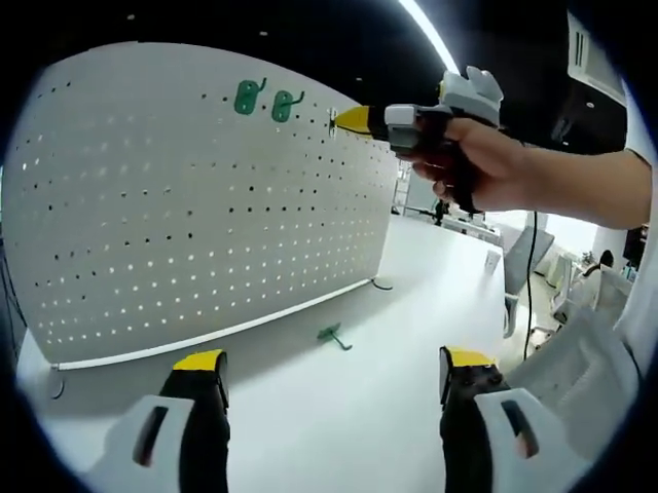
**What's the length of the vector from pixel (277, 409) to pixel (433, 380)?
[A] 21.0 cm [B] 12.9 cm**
A

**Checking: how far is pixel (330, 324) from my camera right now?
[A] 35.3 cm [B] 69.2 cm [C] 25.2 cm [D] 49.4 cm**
A

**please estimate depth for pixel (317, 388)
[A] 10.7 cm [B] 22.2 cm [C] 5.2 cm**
B

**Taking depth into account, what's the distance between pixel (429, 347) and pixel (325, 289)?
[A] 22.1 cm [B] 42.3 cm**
A

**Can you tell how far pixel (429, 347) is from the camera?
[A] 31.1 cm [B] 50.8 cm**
A

